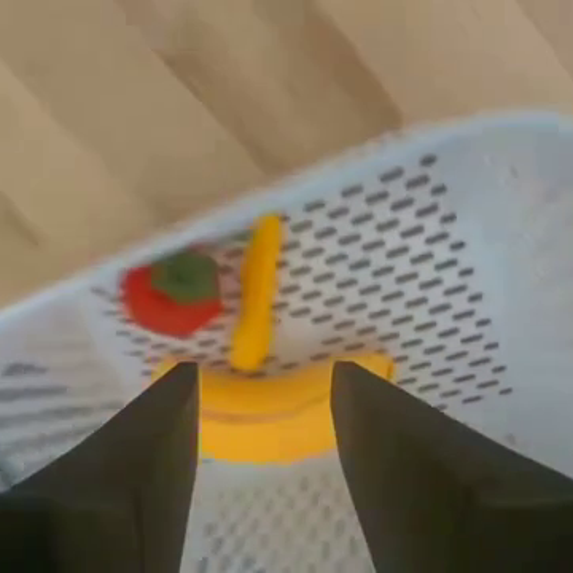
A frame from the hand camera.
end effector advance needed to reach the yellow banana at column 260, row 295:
8.7 centimetres
